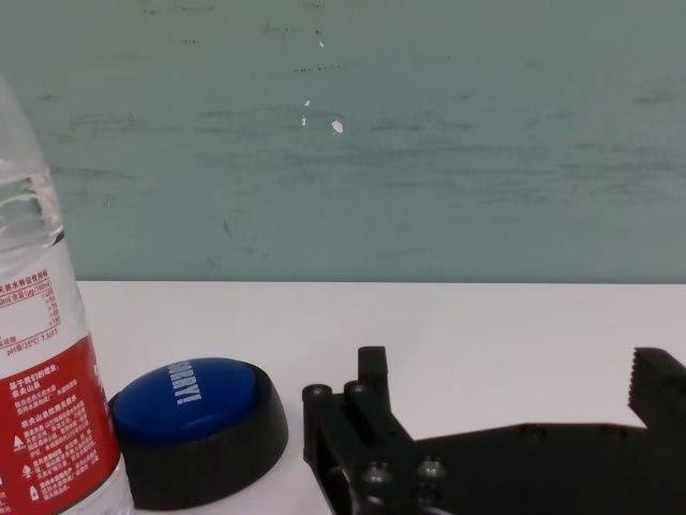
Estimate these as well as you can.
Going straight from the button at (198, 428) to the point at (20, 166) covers 12.8cm.
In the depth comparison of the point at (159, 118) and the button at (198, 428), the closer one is the button at (198, 428).
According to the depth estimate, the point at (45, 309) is 21.3cm from the camera.
